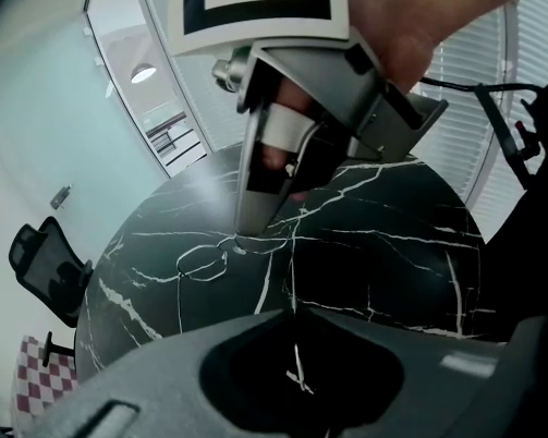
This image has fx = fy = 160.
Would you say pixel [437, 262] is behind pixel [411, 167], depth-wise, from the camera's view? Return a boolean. false
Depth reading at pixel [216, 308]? about 6.0 inches
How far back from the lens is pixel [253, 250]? about 7.5 inches
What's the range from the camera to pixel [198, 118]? about 28.5 inches
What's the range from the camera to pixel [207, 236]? about 9.3 inches
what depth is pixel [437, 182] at about 6.7 inches
